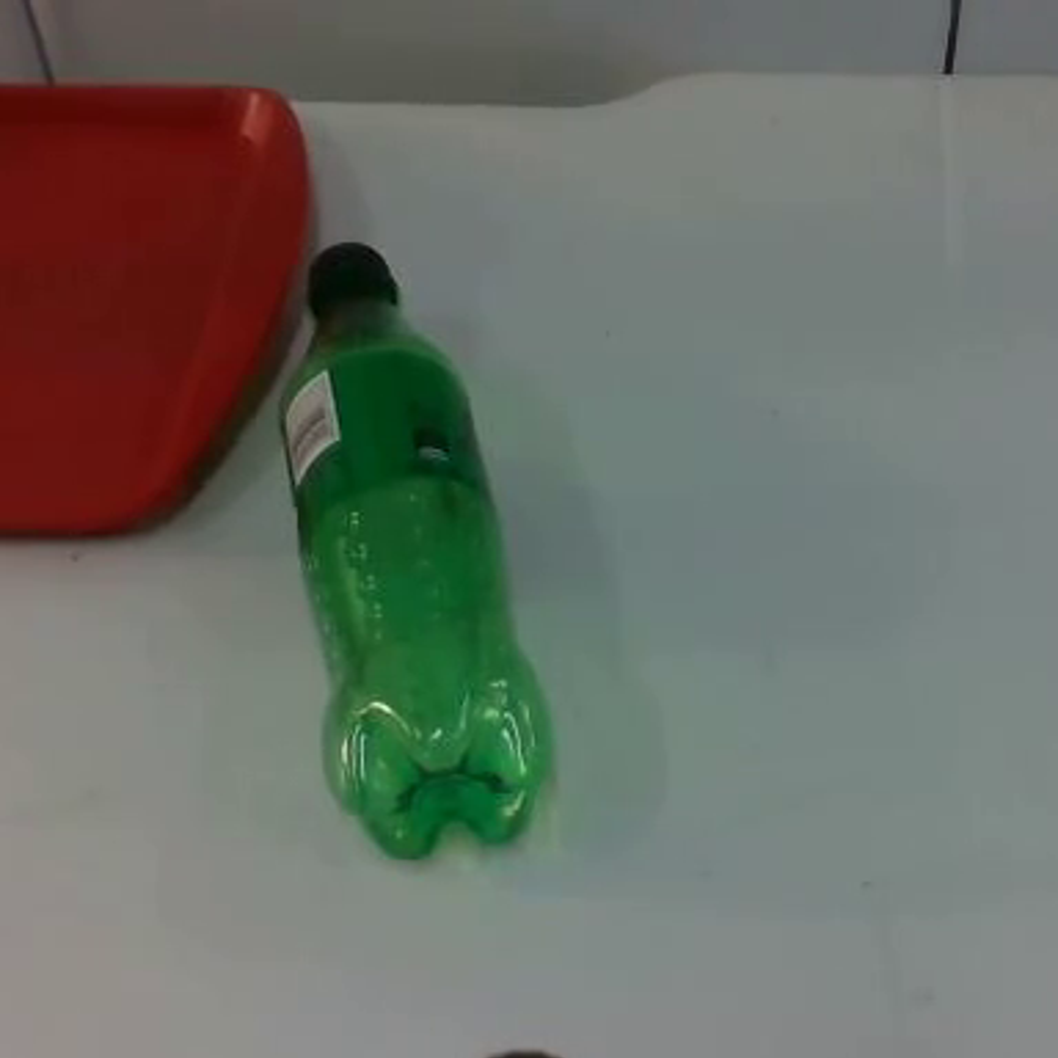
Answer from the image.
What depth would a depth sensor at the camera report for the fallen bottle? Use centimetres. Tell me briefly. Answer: 47.4 cm from the camera.
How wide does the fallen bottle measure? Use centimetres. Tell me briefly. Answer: Somewhere near 6.0 cm.
